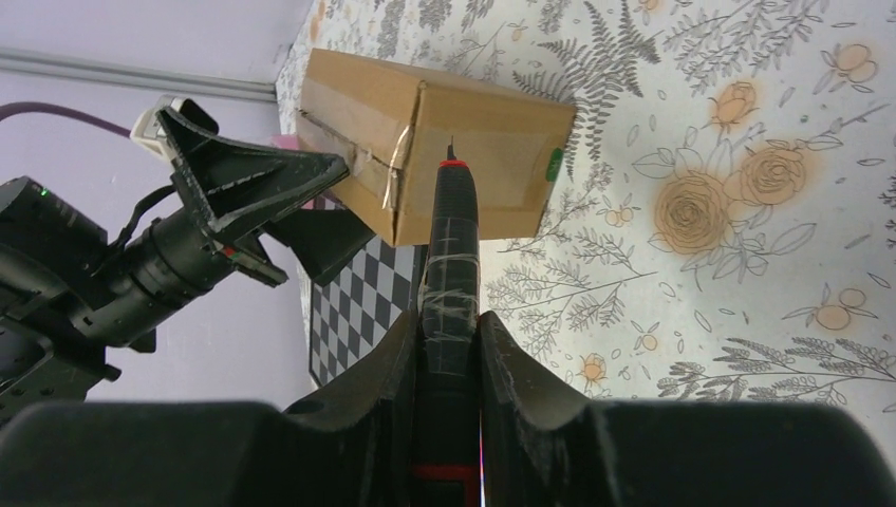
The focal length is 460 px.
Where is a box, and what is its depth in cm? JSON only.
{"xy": [384, 115], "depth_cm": 25.7}
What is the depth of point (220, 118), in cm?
91.9
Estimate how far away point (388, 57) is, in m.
0.505
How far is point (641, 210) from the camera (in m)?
0.265
